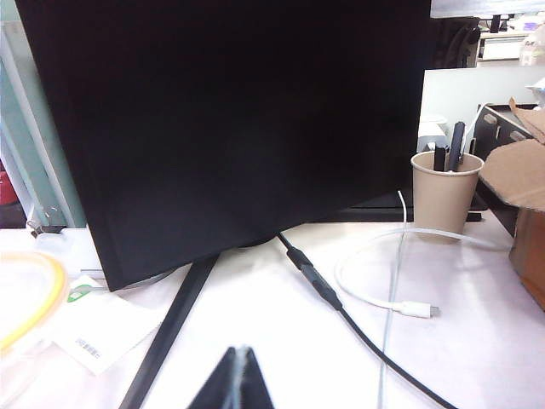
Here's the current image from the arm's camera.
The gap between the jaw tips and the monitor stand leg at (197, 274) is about 329 mm.
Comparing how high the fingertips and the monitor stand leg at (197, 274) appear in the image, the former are lower.
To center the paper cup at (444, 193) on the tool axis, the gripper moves 184 mm to the right and 113 mm down.
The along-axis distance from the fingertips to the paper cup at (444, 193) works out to 311 mm.
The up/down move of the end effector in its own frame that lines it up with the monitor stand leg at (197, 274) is 185 mm down.
